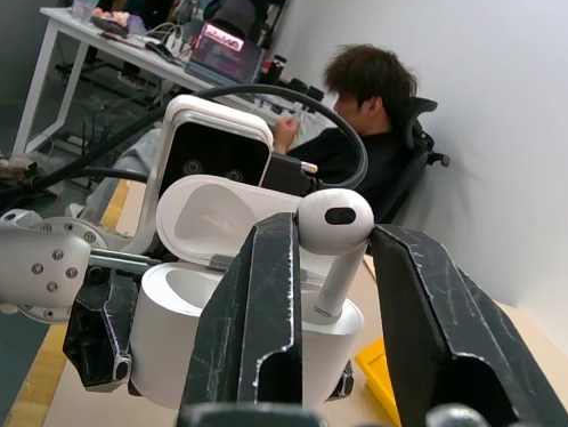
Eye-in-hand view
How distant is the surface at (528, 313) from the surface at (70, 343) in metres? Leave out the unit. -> 0.924
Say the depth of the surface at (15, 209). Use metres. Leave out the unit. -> 0.259
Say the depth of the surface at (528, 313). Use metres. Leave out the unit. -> 0.862
